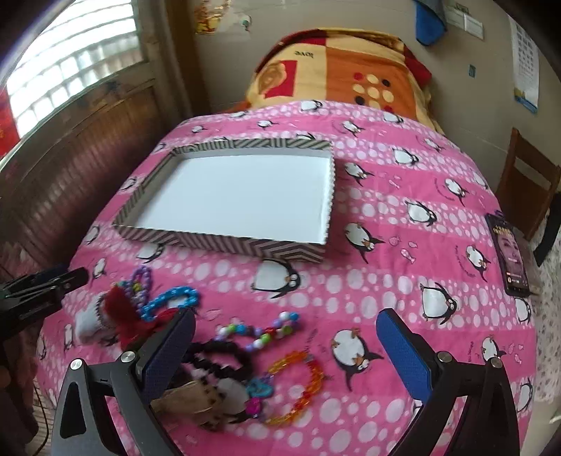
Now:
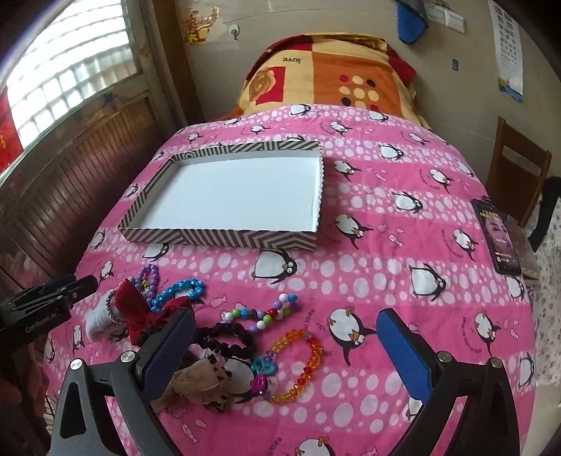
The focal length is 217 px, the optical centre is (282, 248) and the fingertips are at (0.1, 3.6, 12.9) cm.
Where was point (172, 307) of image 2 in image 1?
[162, 318]
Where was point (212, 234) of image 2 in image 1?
[210, 238]
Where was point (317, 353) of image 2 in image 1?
[318, 378]
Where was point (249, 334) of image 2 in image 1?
[245, 353]
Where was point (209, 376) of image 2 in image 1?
[201, 398]
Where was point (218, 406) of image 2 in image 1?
[210, 426]
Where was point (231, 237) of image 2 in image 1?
[231, 243]
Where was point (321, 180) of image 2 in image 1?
[332, 184]
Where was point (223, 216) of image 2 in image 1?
[223, 219]
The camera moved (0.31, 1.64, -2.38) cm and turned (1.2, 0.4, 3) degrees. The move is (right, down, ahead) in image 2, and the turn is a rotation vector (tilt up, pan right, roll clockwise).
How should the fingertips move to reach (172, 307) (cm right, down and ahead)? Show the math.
In image 1: (162, 318)
Lens distortion: too large to triangulate
Depth by eye ≈ 20.4 cm
Right of the camera ≈ -11.8 cm
Down from the camera ≈ 6.3 cm
Offset = (right, down, depth) - fingertips = (-11.8, 6.3, 20.4) - (0.1, 3.6, 12.9) = (-11.9, 2.7, 7.5) cm
If I closed now, would that point be between the fingertips? no
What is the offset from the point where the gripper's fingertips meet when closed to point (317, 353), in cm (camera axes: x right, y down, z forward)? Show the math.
In image 1: (318, 378)
Lens distortion: too large to triangulate
Depth by eye ≈ 18.7 cm
Right of the camera ≈ 3.3 cm
Down from the camera ≈ 10.0 cm
Offset = (right, down, depth) - fingertips = (3.3, 10.0, 18.7) - (0.1, 3.6, 12.9) = (3.2, 6.4, 5.8) cm
If I closed now, would that point be between the fingertips? no
